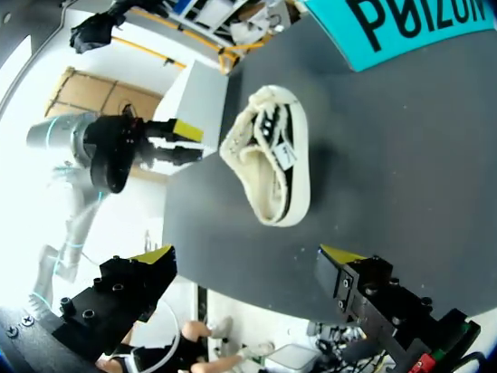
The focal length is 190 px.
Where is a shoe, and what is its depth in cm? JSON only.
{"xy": [263, 148], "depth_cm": 24.0}
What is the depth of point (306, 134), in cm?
29.3
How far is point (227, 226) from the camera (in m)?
0.405
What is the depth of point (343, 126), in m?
0.252
